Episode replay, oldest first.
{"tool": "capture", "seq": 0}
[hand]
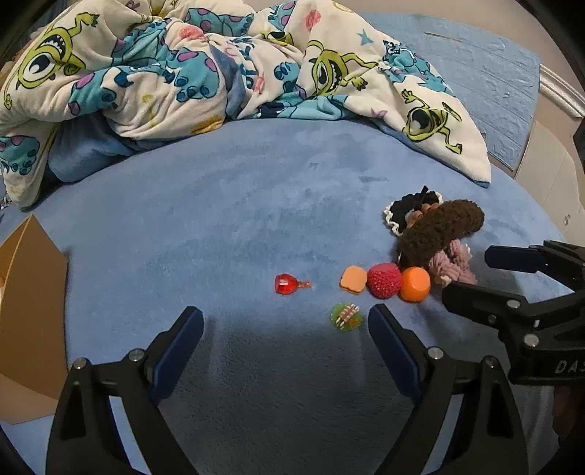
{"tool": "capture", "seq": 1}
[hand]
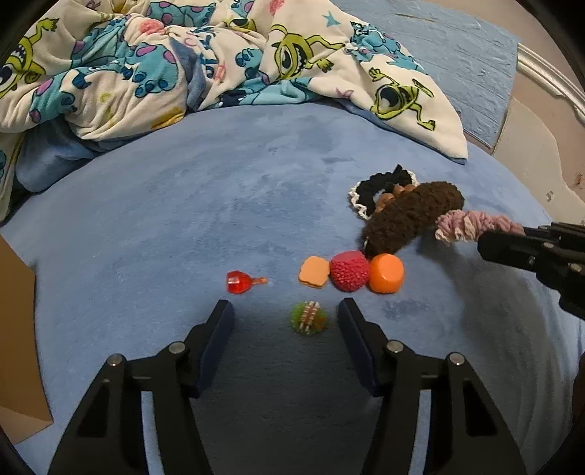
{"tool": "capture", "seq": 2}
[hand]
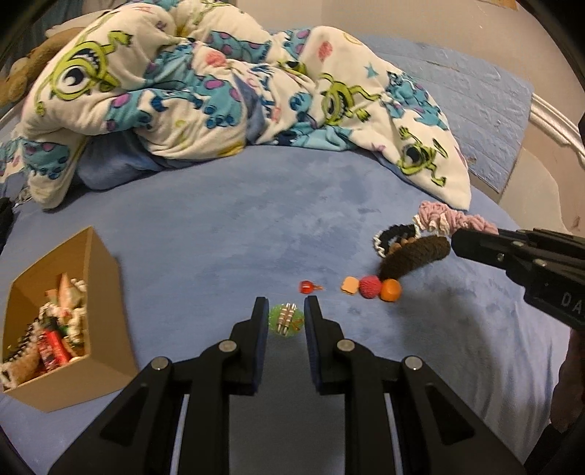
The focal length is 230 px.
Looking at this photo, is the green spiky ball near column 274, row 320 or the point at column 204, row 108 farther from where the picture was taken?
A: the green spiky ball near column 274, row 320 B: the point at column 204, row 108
B

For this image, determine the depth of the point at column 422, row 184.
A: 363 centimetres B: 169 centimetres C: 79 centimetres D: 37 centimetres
D

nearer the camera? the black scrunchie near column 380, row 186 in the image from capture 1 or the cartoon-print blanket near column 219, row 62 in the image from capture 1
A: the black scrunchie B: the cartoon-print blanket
A

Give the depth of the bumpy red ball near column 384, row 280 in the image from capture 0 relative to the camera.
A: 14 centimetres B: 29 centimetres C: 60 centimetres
A

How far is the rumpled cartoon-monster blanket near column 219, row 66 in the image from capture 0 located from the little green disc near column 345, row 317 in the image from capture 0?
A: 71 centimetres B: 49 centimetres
B

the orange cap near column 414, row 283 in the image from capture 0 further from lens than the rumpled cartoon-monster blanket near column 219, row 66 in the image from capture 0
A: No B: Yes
A

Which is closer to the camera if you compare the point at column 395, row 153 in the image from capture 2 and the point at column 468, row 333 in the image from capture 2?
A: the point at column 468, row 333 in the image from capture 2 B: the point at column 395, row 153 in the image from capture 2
A

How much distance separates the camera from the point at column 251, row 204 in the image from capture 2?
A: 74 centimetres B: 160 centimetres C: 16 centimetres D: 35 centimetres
D

